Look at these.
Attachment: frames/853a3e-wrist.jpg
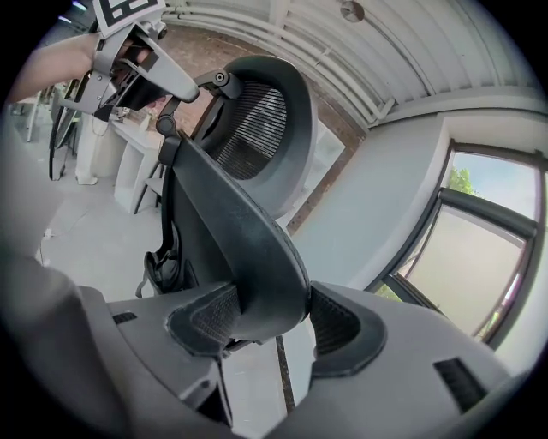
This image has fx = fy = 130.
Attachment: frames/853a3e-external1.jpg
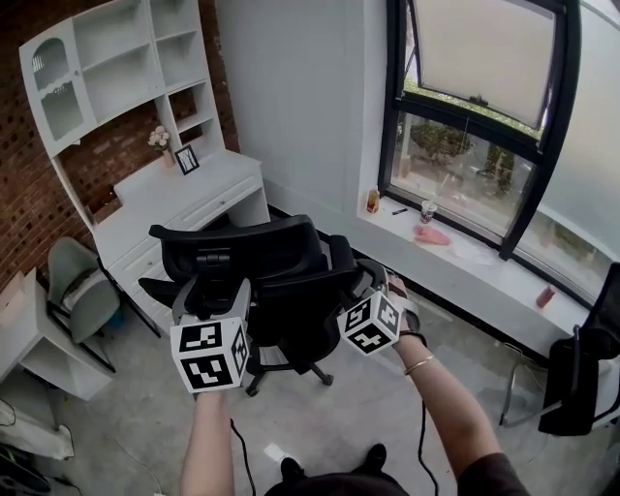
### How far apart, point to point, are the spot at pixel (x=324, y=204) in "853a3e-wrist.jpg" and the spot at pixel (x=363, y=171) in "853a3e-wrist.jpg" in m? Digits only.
0.62

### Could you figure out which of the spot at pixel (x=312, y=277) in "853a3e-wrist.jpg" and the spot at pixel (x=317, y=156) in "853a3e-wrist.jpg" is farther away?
spot at pixel (x=317, y=156) in "853a3e-wrist.jpg"

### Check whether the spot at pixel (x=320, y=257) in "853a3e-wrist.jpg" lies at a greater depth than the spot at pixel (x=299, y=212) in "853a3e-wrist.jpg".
No.

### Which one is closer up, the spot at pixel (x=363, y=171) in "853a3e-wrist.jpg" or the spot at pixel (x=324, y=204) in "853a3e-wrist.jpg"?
spot at pixel (x=363, y=171) in "853a3e-wrist.jpg"

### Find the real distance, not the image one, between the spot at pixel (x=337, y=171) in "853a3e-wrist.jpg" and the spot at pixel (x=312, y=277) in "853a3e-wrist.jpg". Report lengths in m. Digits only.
1.44

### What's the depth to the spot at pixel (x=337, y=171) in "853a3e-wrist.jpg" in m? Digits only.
1.68

